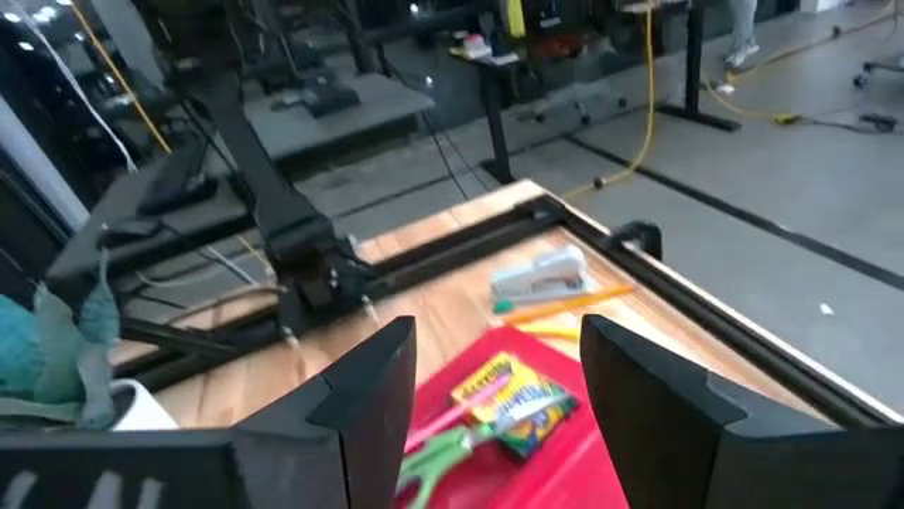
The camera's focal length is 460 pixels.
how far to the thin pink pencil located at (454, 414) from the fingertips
approximately 329 mm
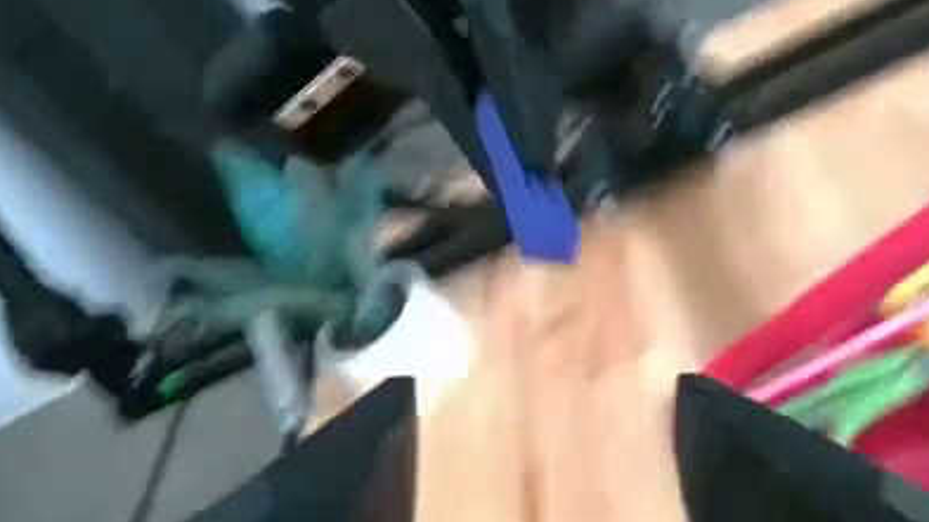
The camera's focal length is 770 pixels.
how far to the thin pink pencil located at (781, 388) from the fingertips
approximately 334 mm
